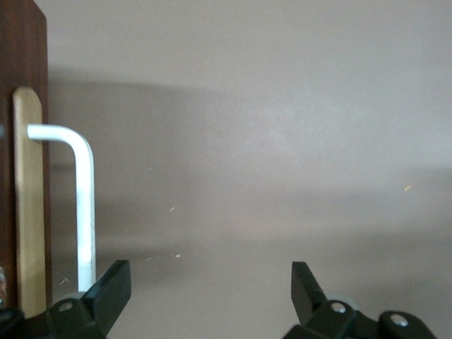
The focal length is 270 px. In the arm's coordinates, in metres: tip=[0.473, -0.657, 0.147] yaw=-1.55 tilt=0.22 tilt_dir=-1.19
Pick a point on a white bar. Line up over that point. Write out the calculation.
White bar: at (38, 132)
Going straight down, the gripper lands at: (192, 225)
Offset right in the image ≈ -0.092 m
Offset up in the image ≈ 0.086 m
Image right, in the arm's axes = (cos(yaw), sin(yaw)) = (cos(-1.55), sin(-1.55)) = (0.021, -1.000)
Image up, in the arm's axes = (-sin(yaw), cos(yaw)) = (1.000, 0.021)
Move = offset right * image right + offset up * image up = -0.092 * (0.021, -1.000) + 0.086 * (1.000, 0.021) = (0.084, 0.094) m
New position = tip + move = (0.473, -0.657) + (0.084, 0.094) = (0.557, -0.563) m
Length of the move = sqrt(0.084^2 + 0.094^2) = 0.126 m
Already lined up (within 0.02 m)? 0.126 >= 0.02, so no
